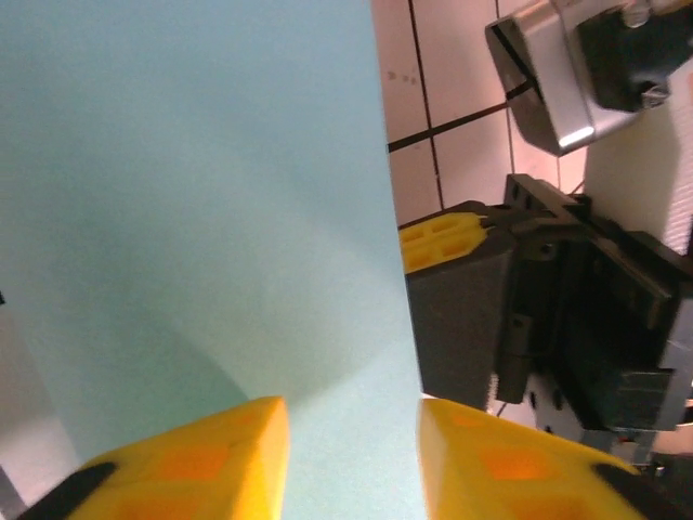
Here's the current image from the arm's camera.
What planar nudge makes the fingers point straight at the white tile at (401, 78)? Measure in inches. right: 0.9 and up: 2.4
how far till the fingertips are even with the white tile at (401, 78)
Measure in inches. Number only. 5.5
